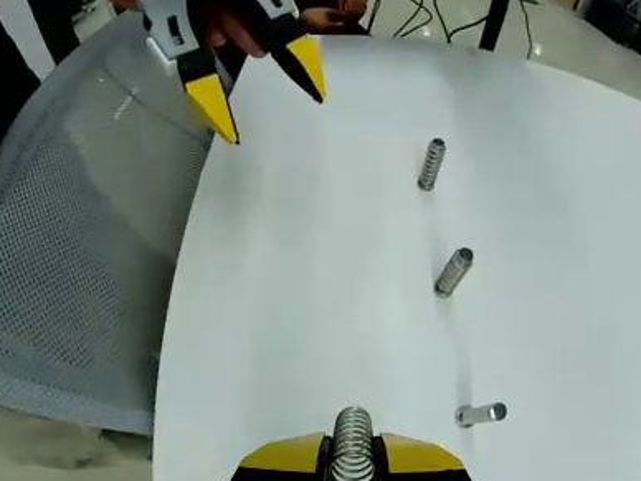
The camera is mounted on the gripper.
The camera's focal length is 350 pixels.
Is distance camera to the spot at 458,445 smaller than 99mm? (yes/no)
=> no
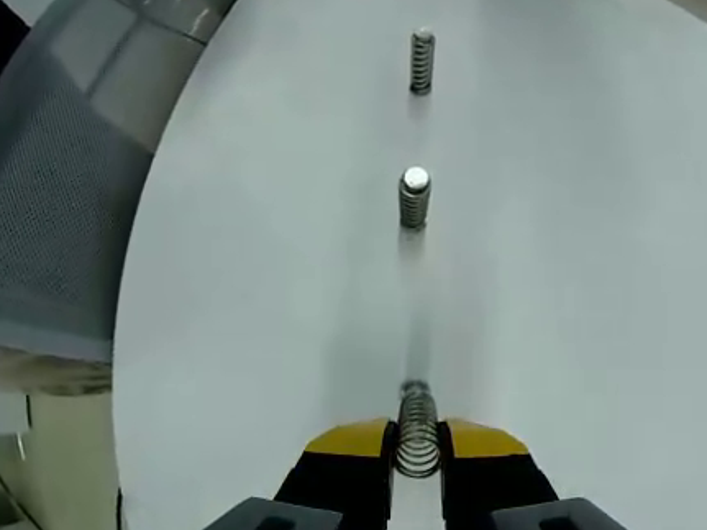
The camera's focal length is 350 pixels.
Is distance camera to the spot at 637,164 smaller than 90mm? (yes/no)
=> no
